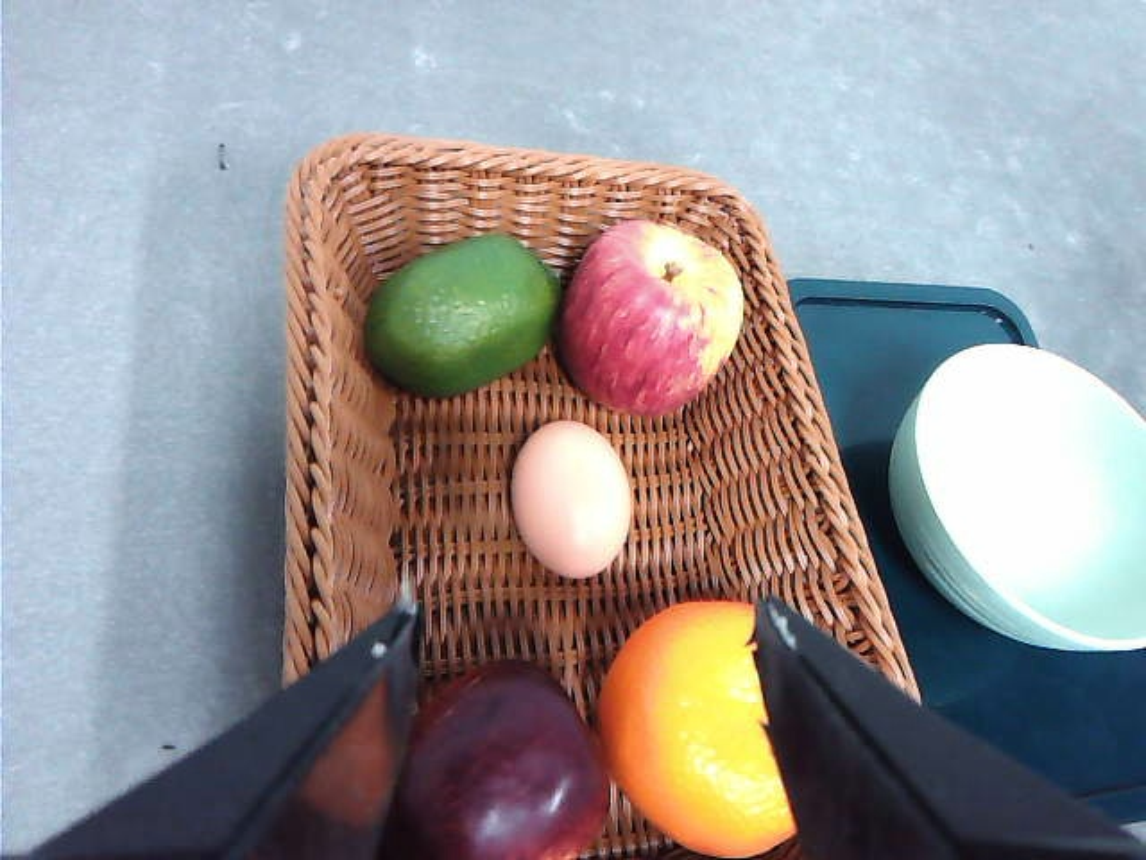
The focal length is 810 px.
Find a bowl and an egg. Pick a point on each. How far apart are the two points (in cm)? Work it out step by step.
Bowl: at (1016, 475), depth: about 40.5 cm
Egg: at (570, 488), depth: about 29.3 cm
Offset across the image: about 21.7 cm
Depth offset = 40.5 - 29.3 = 11.2 cm
Straight-line distance = sqrt(offset across the image^2 + depth offset^2) = sqrt(21.7^2 + 11.2^2) = 24.4 cm
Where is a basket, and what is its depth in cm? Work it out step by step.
Pixel: (396, 475)
Edge pixels: (289, 424), (828, 427)
Apparent span = sqrt((828 - 289)^2 + (427 - 424)^2) = 539 px
Real span: about 19.8 cm
Distance = focal length * real span / apparent span = 810 * 19.8 / 539 = 29.8 cm
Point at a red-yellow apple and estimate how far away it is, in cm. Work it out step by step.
Pixel: (654, 300)
Edge pixels: (607, 404), (690, 237)
Apparent span = sqrt((690 - 607)^2 + (404 - 237)^2) = 186 px
Real span: about 7.5 cm
Distance = focal length * real span / apparent span = 810 * 7.5 / 186 = 32.7 cm
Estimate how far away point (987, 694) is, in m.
0.359
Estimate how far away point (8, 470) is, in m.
0.285
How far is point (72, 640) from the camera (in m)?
0.267
